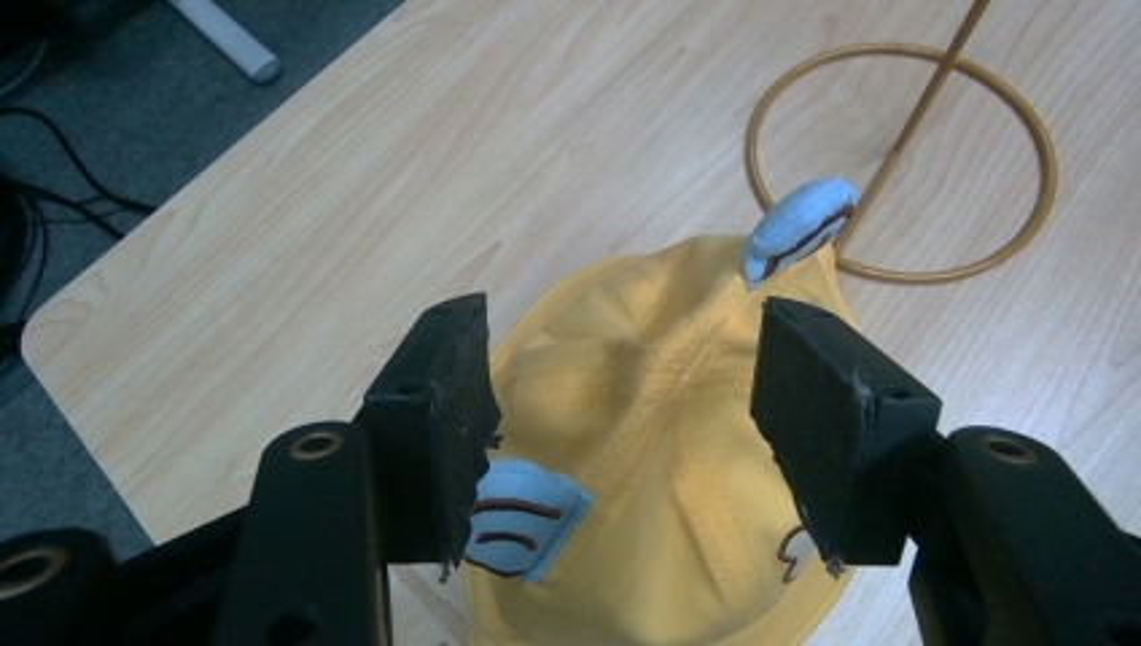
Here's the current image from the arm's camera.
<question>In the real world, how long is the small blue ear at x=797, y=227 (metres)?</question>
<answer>0.038 m.</answer>
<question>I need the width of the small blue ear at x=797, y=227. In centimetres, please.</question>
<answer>1.7 cm.</answer>
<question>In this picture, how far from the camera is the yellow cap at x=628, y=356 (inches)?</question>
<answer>6.8 in.</answer>
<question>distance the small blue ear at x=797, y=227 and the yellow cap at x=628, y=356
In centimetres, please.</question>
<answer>6.0 cm.</answer>
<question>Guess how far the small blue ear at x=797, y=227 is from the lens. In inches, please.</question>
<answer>6.3 in.</answer>
